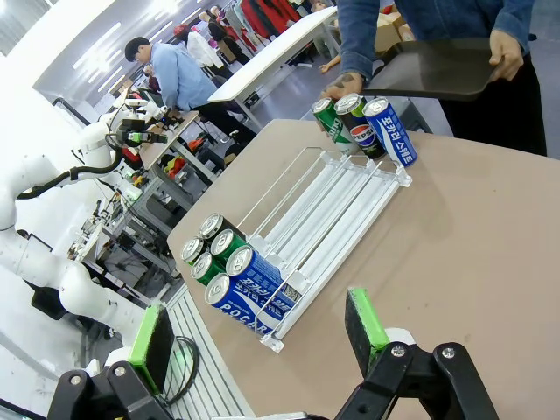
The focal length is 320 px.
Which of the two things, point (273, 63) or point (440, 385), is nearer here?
point (440, 385)

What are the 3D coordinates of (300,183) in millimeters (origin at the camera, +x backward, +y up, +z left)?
(-754, 82, -48)

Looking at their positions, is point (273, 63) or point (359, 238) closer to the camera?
point (359, 238)

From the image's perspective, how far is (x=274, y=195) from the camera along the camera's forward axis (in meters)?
0.80

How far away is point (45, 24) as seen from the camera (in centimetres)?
274.1

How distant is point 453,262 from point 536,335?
0.16 m

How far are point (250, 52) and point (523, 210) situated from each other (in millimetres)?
4332

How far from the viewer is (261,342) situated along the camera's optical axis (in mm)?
481

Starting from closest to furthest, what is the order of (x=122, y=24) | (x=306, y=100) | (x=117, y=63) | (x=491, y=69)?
(x=491, y=69) < (x=306, y=100) < (x=122, y=24) < (x=117, y=63)

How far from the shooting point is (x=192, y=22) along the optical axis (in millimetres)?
4009

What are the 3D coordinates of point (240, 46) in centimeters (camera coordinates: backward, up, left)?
(-391.3, 234.4, 55.1)

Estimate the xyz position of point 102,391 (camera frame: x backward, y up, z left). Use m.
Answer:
(-0.078, -0.055, 0.056)

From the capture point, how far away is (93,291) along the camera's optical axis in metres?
0.79

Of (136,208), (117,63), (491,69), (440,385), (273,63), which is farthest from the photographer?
(117,63)

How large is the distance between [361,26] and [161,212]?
8.451ft

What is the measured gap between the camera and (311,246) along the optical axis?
586 millimetres

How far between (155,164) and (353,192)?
2.19 meters

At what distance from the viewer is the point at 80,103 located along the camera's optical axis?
374.4 cm

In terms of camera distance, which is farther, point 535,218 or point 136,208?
point 136,208

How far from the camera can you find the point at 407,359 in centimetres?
8.9

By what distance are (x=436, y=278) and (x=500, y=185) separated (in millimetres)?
183

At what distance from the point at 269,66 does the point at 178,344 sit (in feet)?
5.59

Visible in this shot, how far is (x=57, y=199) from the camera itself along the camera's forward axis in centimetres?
254.8
